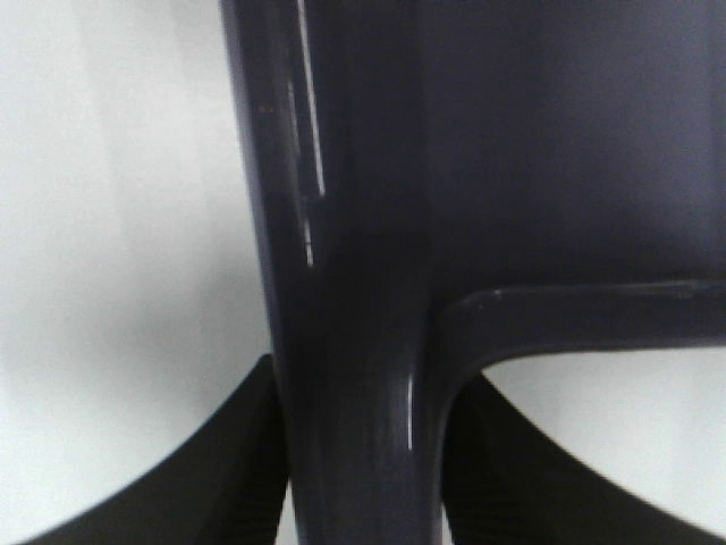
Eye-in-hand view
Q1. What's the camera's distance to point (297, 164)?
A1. Approximately 122 millimetres

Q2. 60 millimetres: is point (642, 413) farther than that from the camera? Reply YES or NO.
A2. YES

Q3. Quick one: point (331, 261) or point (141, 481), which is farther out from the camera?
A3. Point (331, 261)

